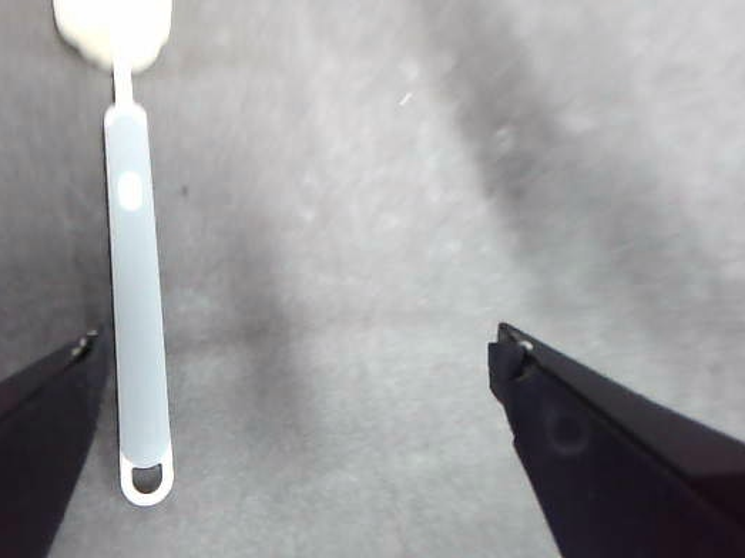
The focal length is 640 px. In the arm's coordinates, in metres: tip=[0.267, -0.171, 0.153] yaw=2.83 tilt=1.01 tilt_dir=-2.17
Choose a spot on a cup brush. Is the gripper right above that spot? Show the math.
Cup brush: pixel (131, 245)
Going straight down, the gripper lands at: (148, 485)
Error right in the image ~ -0.023 m
Error up in the image ~ 0.086 m
Image right, in the arm's axes = (cos(yaw), sin(yaw)) = (cos(2.83), sin(2.83)) = (-0.952, 0.307)
Image up, in the arm's axes = (-sin(yaw), cos(yaw)) = (-0.307, -0.952)
Move = error right * image right + error up * image up = -0.023 * (-0.952, 0.307) + 0.086 * (-0.307, -0.952) = (-0.005, -0.089) m
Target = tip + move = (0.267, -0.171) + (-0.005, -0.089) = (0.262, -0.260) m
Length of the move = sqrt((-0.005)**2 + (-0.089)**2) = 0.089 m
Lined up (within 0.02 m)? 0.089 >= 0.02, so no
